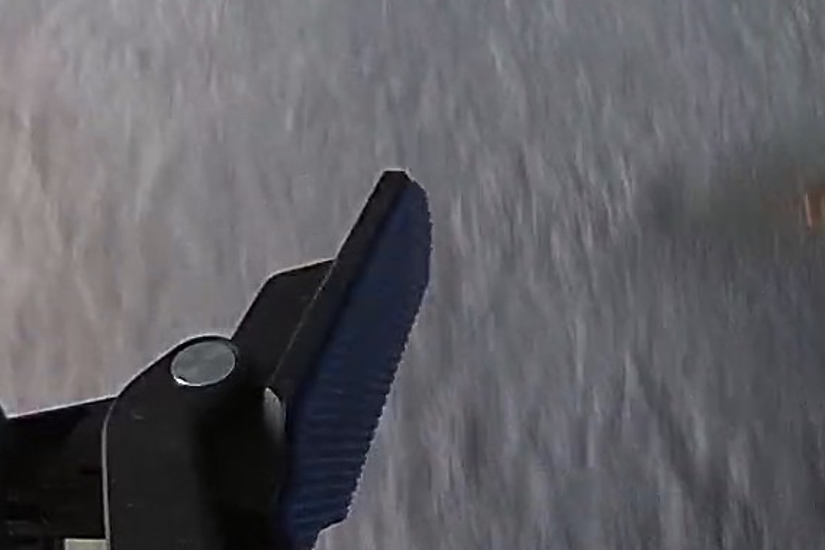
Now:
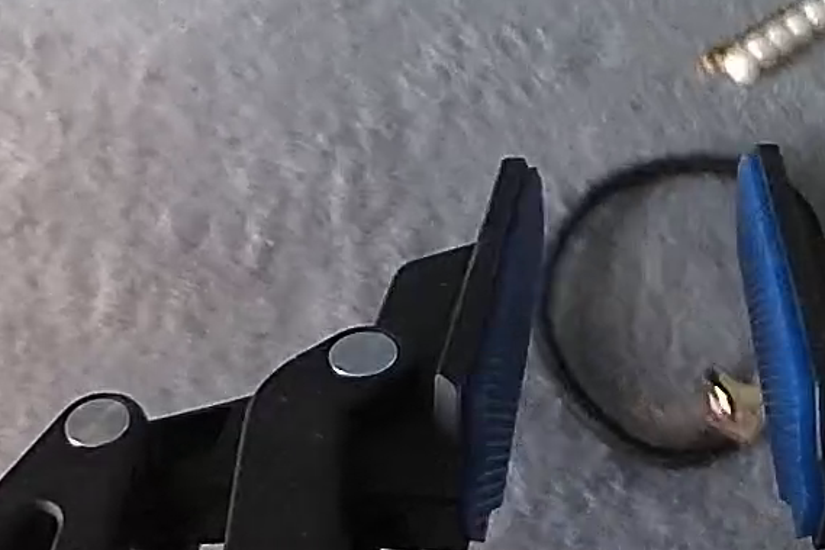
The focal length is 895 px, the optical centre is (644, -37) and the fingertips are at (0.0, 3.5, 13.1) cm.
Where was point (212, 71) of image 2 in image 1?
[234, 180]
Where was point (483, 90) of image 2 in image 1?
[550, 233]
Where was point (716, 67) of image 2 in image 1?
[819, 216]
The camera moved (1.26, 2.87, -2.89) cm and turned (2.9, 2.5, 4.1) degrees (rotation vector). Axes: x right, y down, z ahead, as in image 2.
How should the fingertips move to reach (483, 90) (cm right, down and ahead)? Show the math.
Match in image 1: (550, 233)
Lens distortion: small
With the camera's turn undone = (550, 233) rotated by (-2.9, -2.5, -4.1) degrees = (530, 292)
Shift in y = 292 - 90 = 202 px
Pixels from centre = 292 - (-37) = 329 px
Depth = (focal length · move down - pixels from centre · move ahead) / shift = (895 · 2.87 - 329 · (-2.89)) / 202 = (2568.65 - (-950.81)) / 202 = 3519.46 / 202 = 17.4 cm
Right of the camera = (x - centre x) · depth / focal length = (483 - 644) · 17.4 / 895 = -3.1 cm
Down from the camera = (y - centre y) · depth / focal length = (90 - (-37)) · 17.4 / 895 = 2.5 cm
Offset = (right, down, depth) - fingertips = (-3.1, 2.5, 17.4) - (0.0, 3.5, 13.1) = (-3.1, -1.0, 4.3) cm
Between the fingers? no
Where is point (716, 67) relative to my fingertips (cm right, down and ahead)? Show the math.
Match in image 1: (819, 216)
Lens distortion: small
With the camera's turn undone = (819, 216) rotated by (-2.9, -2.5, -4.1) degrees = (800, 251)
Shift in y = 251 - 67 = 184 px
Pixels from centre = 251 - (-37) = 288 px
Depth = (focal length · move down - pixels from centre · move ahead) / shift = (895 · 2.87 - 288 · (-2.89)) / 184 = (2568.65 - (-832.32)) / 184 = 3400.97 / 184 = 18.5 cm
Right of the camera = (x - centre x) · depth / focal length = (716 - 644) · 18.5 / 895 = 1.5 cm
Down from the camera = (y - centre y) · depth / focal length = (67 - (-37)) · 18.5 / 895 = 2.1 cm
Offset = (right, down, depth) - fingertips = (1.5, 2.1, 18.5) - (0.0, 3.5, 13.1) = (1.5, -1.4, 5.4) cm
Between the fingers? no
